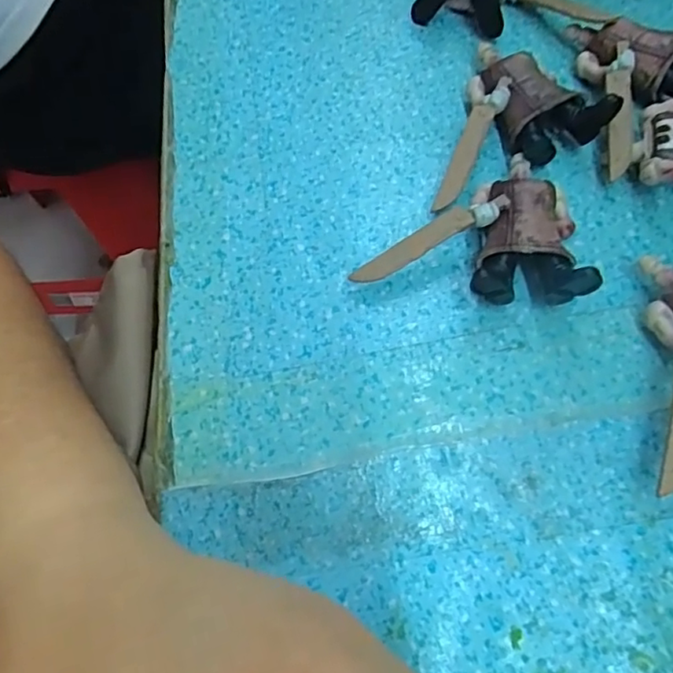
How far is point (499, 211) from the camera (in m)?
0.19
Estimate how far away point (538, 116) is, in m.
0.21
